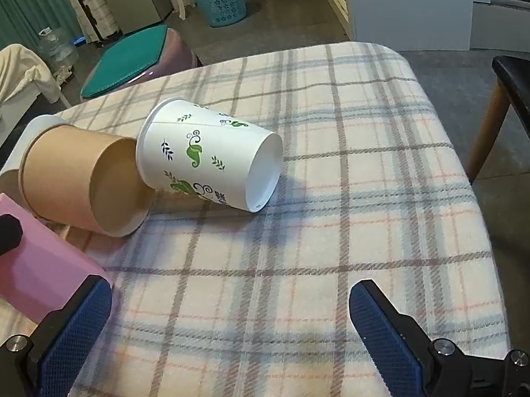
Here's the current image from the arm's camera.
Prompt: If you trim the photo inward from its right edge, which gets cut off first, the brown paper cup at pixel [80, 178] or the printed paper cup at pixel [194, 149]?
Response: the printed paper cup

Prompt: Hauling the brown paper cup at pixel [80, 178] over to the printed paper cup at pixel [194, 149], which side of the brown paper cup at pixel [80, 178] is the leading side, left or right?
Response: right

